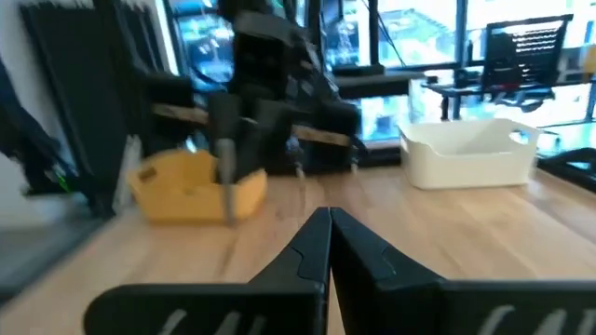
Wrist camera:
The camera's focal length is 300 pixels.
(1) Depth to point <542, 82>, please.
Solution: ~2017 millimeters
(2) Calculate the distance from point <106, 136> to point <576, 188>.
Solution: ~3168 millimeters
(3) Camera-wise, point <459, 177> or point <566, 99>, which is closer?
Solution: point <459, 177>
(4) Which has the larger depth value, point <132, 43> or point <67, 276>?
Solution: point <132, 43>
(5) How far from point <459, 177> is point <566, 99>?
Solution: ~3580 millimeters
